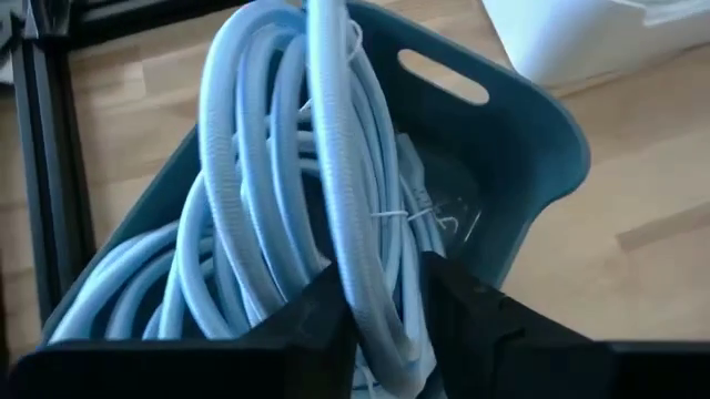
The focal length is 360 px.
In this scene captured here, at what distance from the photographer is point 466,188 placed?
0.673 feet

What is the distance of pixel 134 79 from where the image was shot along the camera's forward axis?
25.6 cm

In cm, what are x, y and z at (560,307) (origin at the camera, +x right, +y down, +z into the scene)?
(12.7, 6.5, 22.4)

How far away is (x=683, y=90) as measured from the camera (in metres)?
0.265

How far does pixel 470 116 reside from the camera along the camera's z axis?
182mm

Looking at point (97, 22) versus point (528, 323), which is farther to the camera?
point (97, 22)

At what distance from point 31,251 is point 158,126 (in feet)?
0.353

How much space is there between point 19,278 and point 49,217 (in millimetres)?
42

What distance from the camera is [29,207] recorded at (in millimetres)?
215

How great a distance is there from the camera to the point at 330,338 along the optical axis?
0.060 m

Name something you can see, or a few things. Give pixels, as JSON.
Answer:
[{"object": "blue bin", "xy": [521, 132]}, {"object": "light blue HDMI cable coil", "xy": [332, 155]}]

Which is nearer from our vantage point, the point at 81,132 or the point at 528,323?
the point at 528,323

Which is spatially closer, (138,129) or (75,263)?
(75,263)

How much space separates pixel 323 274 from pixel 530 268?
189mm

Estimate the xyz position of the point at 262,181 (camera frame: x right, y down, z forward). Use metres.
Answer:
(-0.024, -0.006, 0.088)

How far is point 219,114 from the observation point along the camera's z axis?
8.4 cm

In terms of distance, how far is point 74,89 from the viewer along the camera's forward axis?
0.827ft

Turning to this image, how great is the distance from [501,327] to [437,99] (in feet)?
0.469
